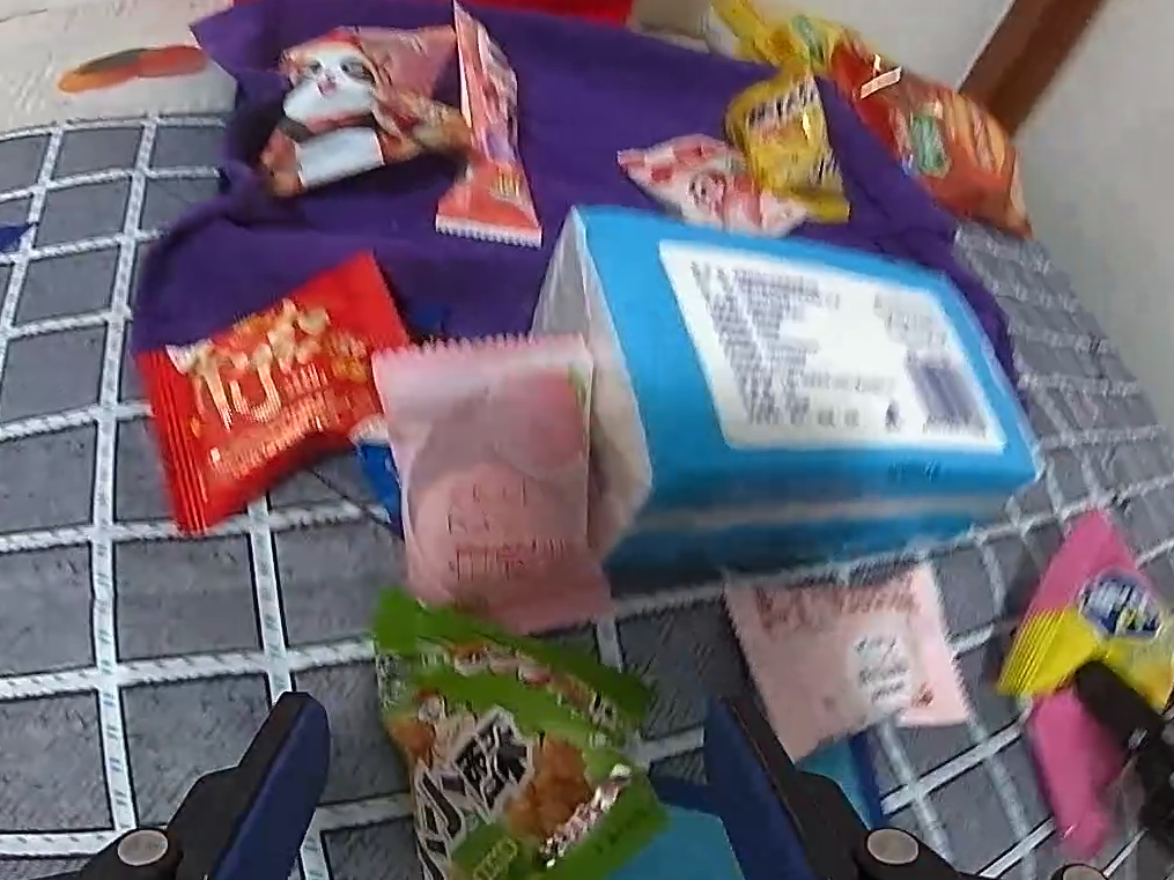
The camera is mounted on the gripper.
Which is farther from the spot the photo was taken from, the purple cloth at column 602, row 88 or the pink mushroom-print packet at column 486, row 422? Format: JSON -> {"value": "purple cloth"}
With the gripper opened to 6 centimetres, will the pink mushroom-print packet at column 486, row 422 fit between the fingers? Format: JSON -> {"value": true}
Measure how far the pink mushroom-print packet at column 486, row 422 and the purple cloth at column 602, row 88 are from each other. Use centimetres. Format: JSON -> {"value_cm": 26.1}
